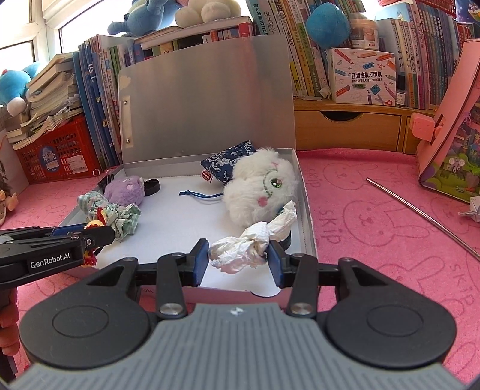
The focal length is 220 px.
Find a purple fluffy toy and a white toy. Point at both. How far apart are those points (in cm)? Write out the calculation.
Purple fluffy toy: at (125, 191), depth ≈ 27.1 cm
White toy: at (262, 184), depth ≈ 22.3 cm
Difference in the image plane ≈ 17.4 cm
Depth difference = 27.1 - 22.3 = 4.8 cm
Straight-line distance = sqrt(difference in the image plane^2 + depth difference^2) = sqrt(17.4^2 + 4.8^2) = 18.0 cm
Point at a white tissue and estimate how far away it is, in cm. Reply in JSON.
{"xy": [230, 253], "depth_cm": 12.9}
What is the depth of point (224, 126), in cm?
33.9
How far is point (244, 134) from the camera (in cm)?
33.5
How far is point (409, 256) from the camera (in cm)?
16.3
